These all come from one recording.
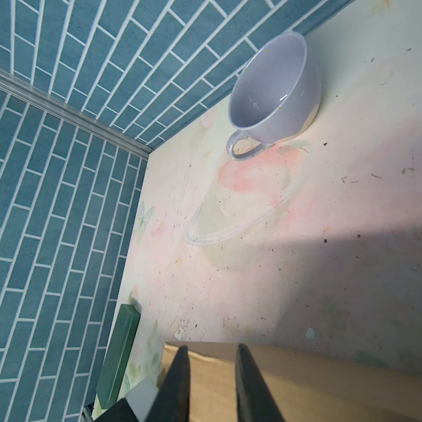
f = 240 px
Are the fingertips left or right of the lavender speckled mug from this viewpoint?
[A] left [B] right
A
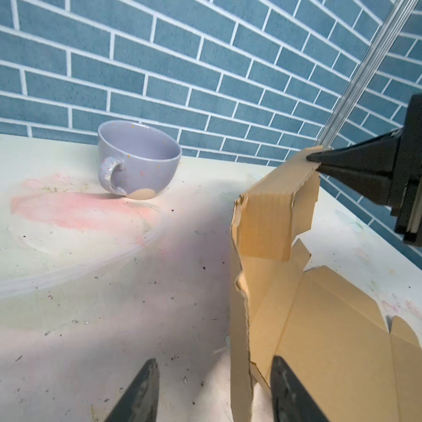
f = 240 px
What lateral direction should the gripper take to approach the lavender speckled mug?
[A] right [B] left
B
